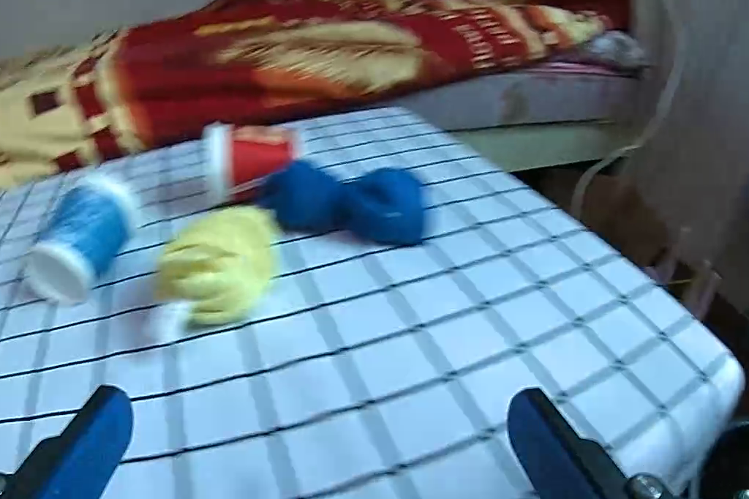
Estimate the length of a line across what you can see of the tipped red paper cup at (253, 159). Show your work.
True size ≈ 7.5 cm
Edge pixels: (206, 165), (298, 154)
Apparent size = √((298 - 206)² + (165 - 154)²) = 93 px
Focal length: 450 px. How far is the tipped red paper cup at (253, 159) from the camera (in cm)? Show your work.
Depth = focal length × true size / apparent size = 450 × 7.5 / 93 = 36.3 cm
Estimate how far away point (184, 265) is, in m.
0.235
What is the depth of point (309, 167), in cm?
32.4
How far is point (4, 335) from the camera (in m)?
0.263
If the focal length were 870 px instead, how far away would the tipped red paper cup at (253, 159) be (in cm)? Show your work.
Depth = focal length × true size / apparent size = 870 × 7.5 / 93 = 70.2 cm
